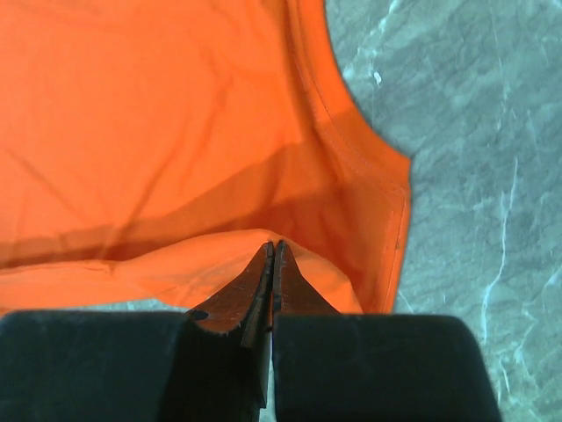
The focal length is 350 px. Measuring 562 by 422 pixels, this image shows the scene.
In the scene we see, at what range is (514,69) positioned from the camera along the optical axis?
20.1 cm

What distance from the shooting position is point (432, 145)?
0.23m

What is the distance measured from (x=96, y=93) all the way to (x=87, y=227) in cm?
13.0

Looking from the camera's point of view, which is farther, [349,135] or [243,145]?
[243,145]

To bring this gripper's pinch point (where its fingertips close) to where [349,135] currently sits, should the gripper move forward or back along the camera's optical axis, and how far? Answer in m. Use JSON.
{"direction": "forward", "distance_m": 0.087}

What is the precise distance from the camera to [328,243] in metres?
0.26

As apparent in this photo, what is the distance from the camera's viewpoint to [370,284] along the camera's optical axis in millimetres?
255

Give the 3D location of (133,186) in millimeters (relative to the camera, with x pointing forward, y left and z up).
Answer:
(310, 139, 20)

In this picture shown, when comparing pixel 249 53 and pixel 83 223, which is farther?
pixel 83 223

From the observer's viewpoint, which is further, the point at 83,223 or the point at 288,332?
the point at 83,223

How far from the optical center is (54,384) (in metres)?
0.03

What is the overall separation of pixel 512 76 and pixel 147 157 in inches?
10.75

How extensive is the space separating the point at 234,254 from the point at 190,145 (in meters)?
0.10

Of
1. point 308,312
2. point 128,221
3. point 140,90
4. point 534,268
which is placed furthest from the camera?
point 128,221

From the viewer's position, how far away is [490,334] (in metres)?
0.24

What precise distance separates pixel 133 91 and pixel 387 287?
0.26 m

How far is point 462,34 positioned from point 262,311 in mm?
210

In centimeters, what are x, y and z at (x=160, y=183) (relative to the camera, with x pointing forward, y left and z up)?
(29.9, 11.1, 2.2)

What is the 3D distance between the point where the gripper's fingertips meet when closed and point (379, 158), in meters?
0.12

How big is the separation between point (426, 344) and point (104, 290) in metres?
0.36

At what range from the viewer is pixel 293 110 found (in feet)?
0.79

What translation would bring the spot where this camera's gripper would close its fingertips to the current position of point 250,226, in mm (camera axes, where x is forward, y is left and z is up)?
(129, 25, 5)

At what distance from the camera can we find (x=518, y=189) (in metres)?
0.21

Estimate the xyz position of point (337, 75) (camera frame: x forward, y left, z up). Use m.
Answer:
(0.231, -0.033, 0.090)

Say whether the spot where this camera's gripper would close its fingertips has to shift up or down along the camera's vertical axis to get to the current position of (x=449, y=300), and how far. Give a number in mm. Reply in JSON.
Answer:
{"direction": "down", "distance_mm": 47}

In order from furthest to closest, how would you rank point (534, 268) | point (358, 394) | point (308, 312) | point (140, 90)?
point (140, 90)
point (534, 268)
point (308, 312)
point (358, 394)

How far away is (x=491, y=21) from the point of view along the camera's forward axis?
19.8 centimetres
